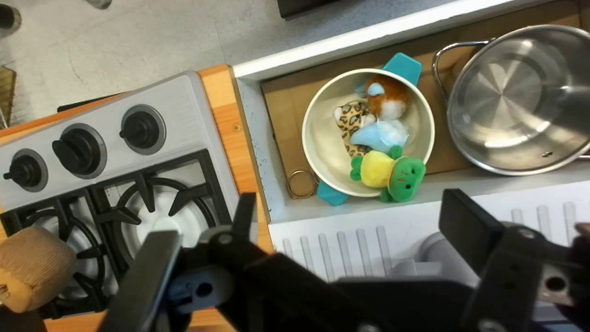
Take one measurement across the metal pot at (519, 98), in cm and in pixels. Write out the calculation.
Actual size ~ 12.5 cm
Opposite edges: (506, 34), (538, 173)
Size in the image = sqrt((538 - 506)**2 + (173 - 34)**2) = 143 px
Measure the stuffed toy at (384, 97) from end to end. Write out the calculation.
Actual size ~ 4.2 cm
Opposite edges: (365, 90), (406, 106)
Size in the image = sqrt((406 - 365)**2 + (106 - 90)**2) = 44 px
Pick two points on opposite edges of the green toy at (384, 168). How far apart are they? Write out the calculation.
Actual size ~ 6.1 cm
Opposite edges: (364, 155), (416, 190)
Size in the image = sqrt((416 - 364)**2 + (190 - 155)**2) = 63 px
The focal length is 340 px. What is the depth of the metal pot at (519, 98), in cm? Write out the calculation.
Distance from the camera = focal length * actual size / size in the image = 340 * 12.5 / 143 = 29.7 cm
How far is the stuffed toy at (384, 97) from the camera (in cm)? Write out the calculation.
Distance from the camera = focal length * actual size / size in the image = 340 * 4.2 / 44 = 32.5 cm
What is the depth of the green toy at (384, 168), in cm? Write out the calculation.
Distance from the camera = focal length * actual size / size in the image = 340 * 6.1 / 63 = 32.9 cm
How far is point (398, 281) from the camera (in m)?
0.090
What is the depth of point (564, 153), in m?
0.301
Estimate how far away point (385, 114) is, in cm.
33.7
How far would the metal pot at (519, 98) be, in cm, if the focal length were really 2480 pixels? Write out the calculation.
Distance from the camera = focal length * actual size / size in the image = 2480 * 12.5 / 143 = 216.8 cm
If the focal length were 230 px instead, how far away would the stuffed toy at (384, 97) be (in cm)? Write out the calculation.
Distance from the camera = focal length * actual size / size in the image = 230 * 4.2 / 44 = 22.0 cm
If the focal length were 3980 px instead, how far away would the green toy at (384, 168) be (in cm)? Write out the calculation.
Distance from the camera = focal length * actual size / size in the image = 3980 * 6.1 / 63 = 385.4 cm
